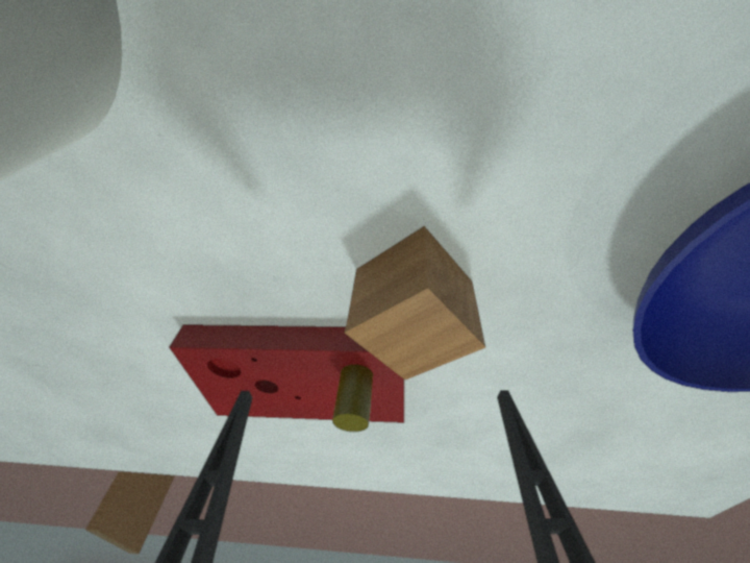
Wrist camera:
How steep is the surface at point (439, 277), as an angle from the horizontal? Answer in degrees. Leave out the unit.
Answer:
90
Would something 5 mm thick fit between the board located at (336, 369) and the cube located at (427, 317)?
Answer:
yes
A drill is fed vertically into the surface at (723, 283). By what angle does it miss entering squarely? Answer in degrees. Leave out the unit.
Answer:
0
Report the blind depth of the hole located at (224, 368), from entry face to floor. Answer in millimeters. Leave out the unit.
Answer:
5
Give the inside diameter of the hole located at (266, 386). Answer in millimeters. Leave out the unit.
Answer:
16
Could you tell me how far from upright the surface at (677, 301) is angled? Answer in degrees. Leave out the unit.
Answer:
65
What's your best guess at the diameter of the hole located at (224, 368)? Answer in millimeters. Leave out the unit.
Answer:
21
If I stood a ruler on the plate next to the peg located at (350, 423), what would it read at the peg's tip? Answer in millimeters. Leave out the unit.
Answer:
31
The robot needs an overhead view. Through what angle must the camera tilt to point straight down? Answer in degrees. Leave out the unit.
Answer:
42
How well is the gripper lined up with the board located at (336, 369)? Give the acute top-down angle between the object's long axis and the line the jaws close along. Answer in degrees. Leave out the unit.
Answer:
4
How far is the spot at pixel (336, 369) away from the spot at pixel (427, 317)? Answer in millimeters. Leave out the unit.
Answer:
91
